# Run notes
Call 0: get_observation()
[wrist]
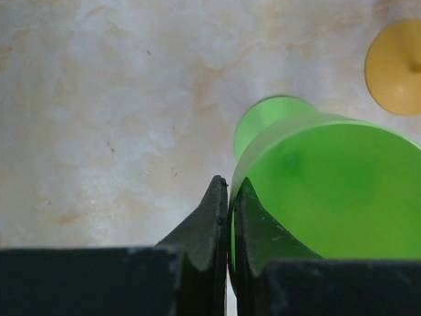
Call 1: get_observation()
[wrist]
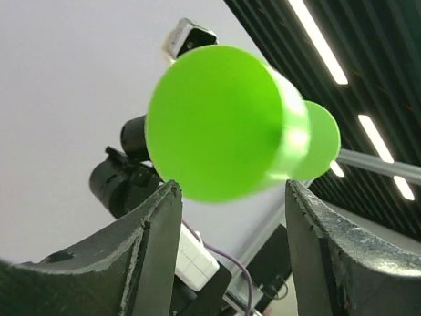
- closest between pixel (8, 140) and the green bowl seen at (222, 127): the green bowl seen at (222, 127)
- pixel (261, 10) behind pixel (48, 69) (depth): 2.104 metres
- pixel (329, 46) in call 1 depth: 2.543 metres
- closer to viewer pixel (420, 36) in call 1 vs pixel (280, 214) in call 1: pixel (280, 214) in call 1
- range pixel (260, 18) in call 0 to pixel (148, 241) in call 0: 0.199 metres
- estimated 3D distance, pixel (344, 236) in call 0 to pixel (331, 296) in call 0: 0.159 metres
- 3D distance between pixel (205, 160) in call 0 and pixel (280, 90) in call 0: 0.081 metres
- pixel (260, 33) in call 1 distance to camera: 3.147 metres
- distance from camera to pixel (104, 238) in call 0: 0.300 metres
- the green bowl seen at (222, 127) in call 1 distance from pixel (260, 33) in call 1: 3.192 metres
